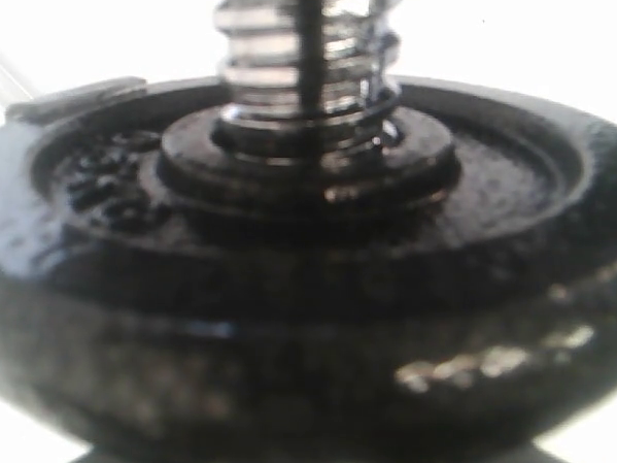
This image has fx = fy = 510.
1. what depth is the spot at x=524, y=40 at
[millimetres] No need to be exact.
264 millimeters.
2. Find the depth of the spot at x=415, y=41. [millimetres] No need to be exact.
262 millimeters.
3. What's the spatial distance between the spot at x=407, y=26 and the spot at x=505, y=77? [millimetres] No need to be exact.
57 millimeters.
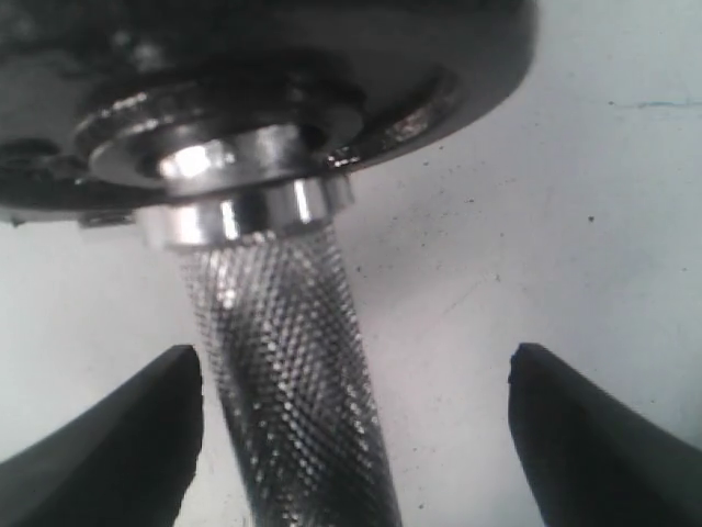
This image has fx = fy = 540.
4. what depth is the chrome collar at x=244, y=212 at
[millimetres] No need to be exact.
70 millimeters.
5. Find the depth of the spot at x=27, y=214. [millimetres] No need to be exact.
88 millimeters.
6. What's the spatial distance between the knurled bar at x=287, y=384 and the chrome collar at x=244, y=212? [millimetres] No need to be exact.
26 millimeters.
